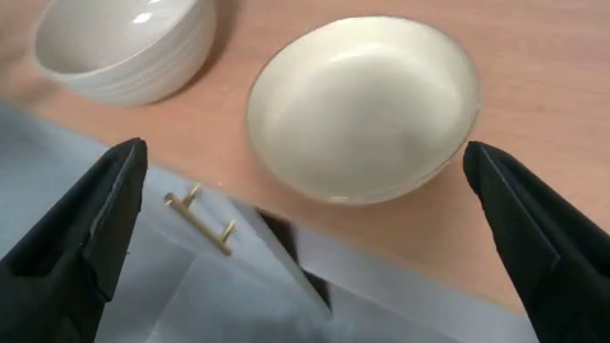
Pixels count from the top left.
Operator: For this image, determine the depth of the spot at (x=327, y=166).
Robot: The camera is 28.5 centimeters from the spot at (x=327, y=166).
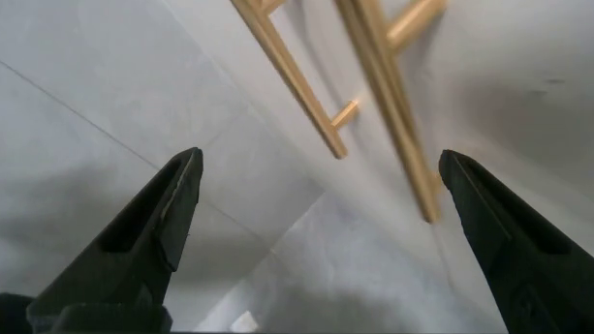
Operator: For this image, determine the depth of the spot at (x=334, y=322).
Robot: The camera is 75.2 centimeters from the spot at (x=334, y=322).
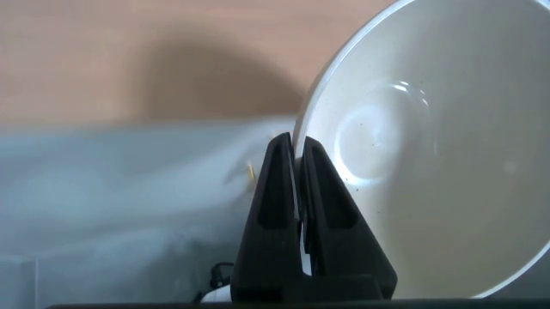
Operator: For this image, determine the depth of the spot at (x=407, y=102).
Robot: The camera is 15.9 centimeters from the spot at (x=407, y=102).
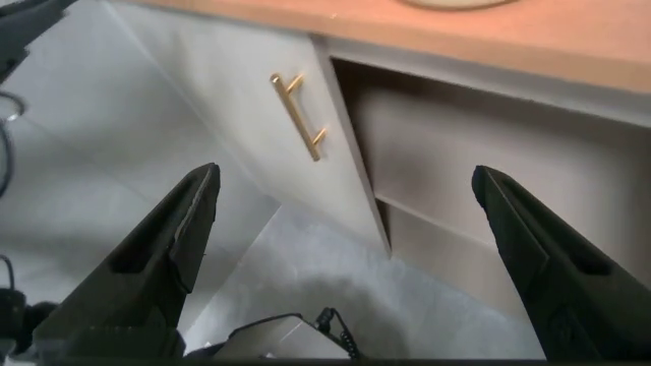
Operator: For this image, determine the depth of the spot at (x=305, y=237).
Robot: The camera is 105.8 centimeters from the spot at (x=305, y=237).
